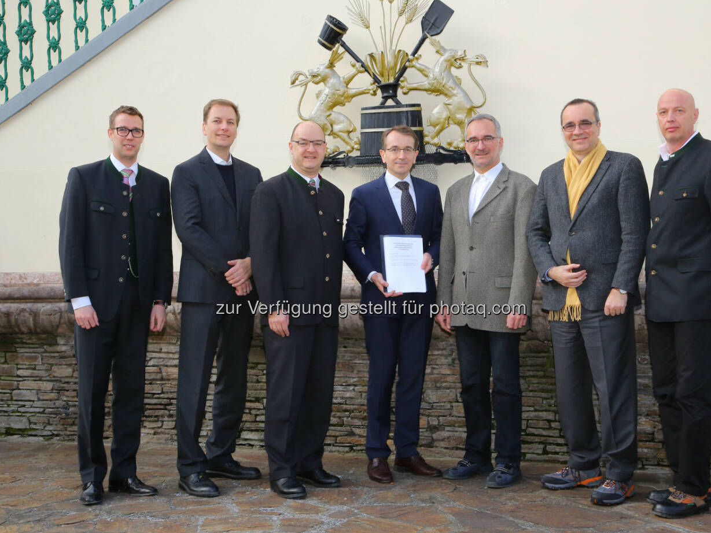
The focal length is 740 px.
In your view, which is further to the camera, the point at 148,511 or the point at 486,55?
the point at 486,55

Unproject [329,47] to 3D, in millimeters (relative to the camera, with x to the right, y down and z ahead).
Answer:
(-207, -1746, 5873)

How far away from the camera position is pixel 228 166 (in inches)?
165

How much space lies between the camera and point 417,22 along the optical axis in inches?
229

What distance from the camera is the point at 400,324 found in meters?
4.18

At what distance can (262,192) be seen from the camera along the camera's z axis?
393 cm

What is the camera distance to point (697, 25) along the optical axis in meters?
5.16

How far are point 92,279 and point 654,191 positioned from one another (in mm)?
2882

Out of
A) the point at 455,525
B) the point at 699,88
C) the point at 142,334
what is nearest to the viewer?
the point at 455,525

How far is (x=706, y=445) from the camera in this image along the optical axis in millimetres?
3442

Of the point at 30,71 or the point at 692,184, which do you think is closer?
the point at 692,184

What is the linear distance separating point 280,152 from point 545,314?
2603 mm

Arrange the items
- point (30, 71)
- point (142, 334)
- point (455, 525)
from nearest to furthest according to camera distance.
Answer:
point (455, 525) → point (142, 334) → point (30, 71)

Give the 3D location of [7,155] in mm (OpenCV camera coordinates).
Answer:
(-3052, -974, 6568)

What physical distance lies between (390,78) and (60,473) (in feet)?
12.0

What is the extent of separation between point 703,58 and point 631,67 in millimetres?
483

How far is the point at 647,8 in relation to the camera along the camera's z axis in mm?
5272

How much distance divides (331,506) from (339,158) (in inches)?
119

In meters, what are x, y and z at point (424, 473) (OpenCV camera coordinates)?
(0.40, 1.20, 4.25)

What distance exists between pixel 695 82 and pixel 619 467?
296cm

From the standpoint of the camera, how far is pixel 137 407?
13.3 ft

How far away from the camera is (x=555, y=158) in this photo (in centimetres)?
550
